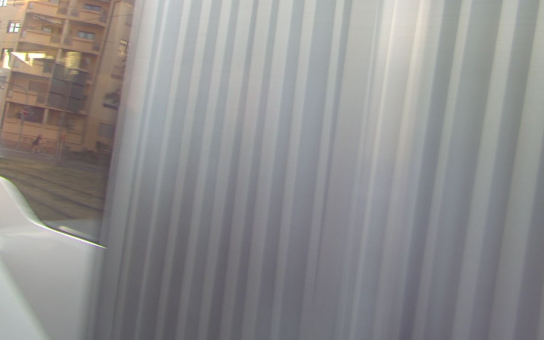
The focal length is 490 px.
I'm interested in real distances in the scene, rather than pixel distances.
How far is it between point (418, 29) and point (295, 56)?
0.28 m

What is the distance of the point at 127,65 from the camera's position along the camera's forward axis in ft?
4.34

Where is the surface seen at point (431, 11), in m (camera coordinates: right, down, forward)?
(0.35, -0.33, 1.03)

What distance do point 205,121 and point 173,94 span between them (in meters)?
0.20

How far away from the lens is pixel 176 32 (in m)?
1.33

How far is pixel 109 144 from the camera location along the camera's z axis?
4.88ft

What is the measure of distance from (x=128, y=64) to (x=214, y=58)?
0.23m

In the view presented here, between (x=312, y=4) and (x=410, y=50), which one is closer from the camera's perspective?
(x=410, y=50)

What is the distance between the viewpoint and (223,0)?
4.05 feet

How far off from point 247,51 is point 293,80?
19 centimetres

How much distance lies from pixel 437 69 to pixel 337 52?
235 millimetres

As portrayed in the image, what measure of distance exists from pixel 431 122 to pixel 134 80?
75cm

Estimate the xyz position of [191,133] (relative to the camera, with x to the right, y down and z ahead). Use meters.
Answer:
(-0.22, -0.10, 1.35)

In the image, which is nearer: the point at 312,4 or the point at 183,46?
the point at 312,4

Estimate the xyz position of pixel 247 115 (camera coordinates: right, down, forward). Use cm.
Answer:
(-6, -14, 128)

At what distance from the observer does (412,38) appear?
41.2 inches

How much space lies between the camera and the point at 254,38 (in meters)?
1.28

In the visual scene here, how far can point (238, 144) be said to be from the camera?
130cm

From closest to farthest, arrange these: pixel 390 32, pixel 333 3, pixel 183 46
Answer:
pixel 390 32 < pixel 333 3 < pixel 183 46

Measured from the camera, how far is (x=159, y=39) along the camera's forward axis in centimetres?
129

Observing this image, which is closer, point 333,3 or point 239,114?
point 333,3

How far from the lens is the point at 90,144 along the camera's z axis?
152 centimetres

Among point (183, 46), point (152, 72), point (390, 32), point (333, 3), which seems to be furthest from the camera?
point (183, 46)
